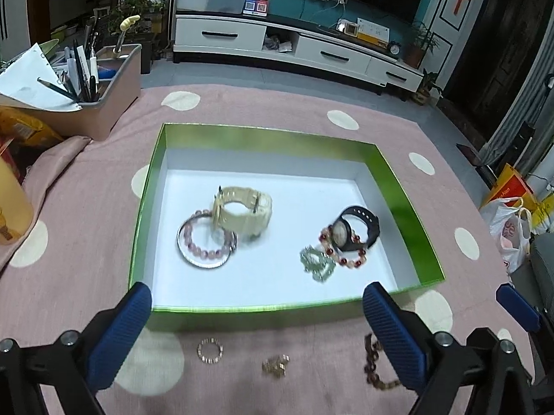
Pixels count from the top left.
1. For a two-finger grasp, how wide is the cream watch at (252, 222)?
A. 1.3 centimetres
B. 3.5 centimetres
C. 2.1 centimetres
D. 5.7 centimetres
D. 5.7 centimetres
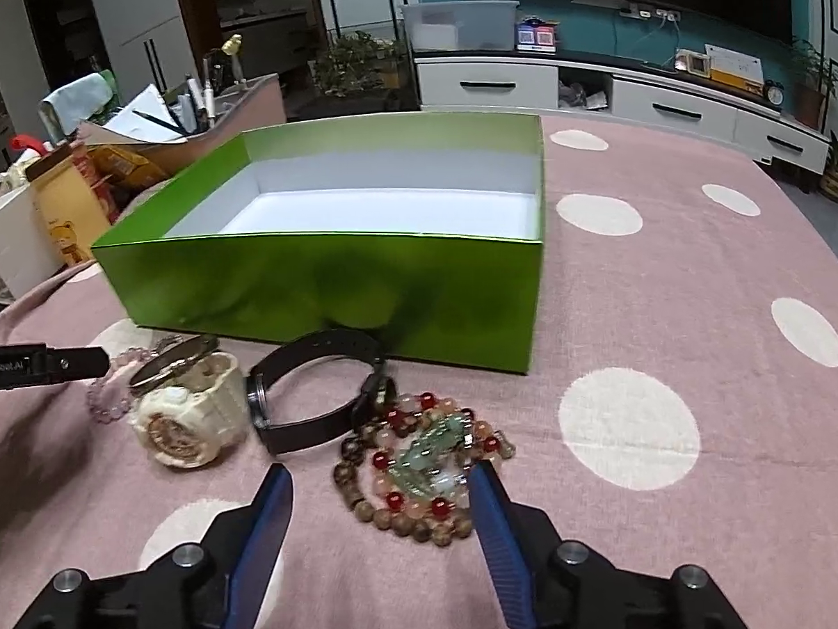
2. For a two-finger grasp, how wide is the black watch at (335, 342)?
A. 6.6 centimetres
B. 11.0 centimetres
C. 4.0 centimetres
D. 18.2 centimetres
A. 6.6 centimetres
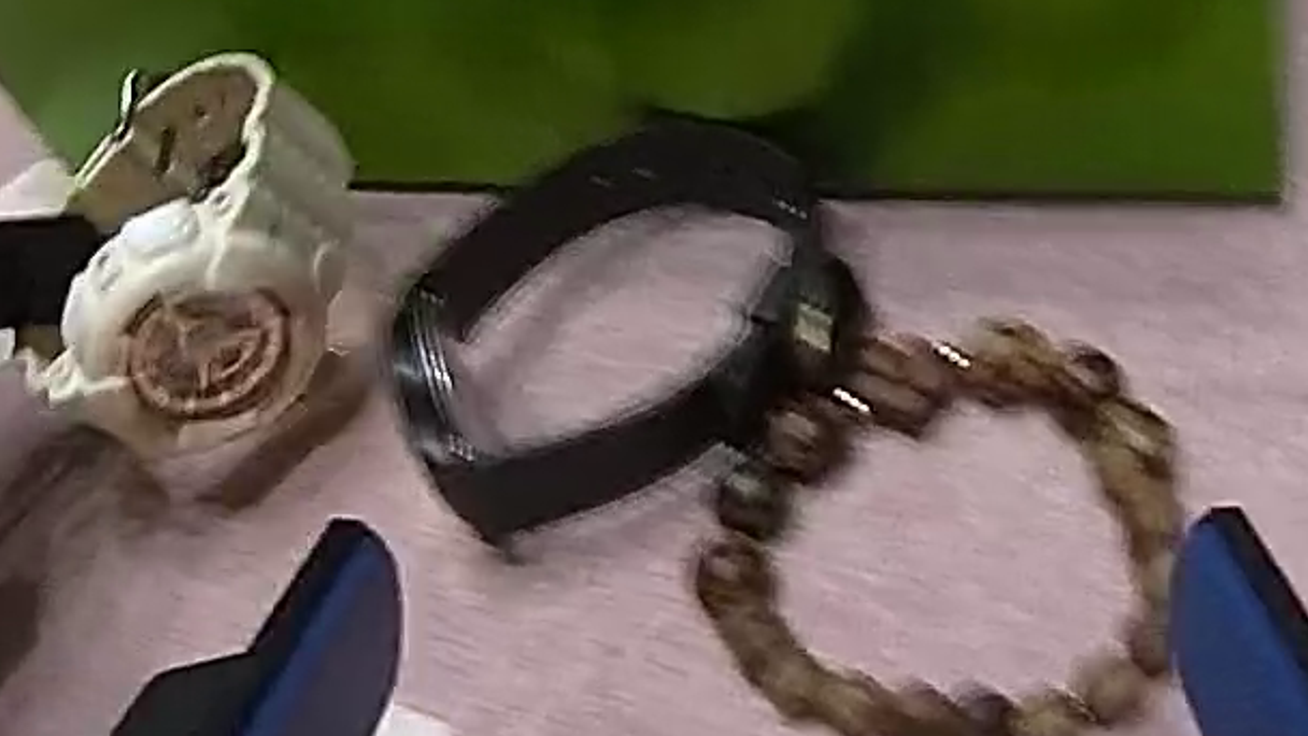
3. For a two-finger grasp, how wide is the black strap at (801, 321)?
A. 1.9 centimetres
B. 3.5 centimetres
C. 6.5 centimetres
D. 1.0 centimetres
C. 6.5 centimetres
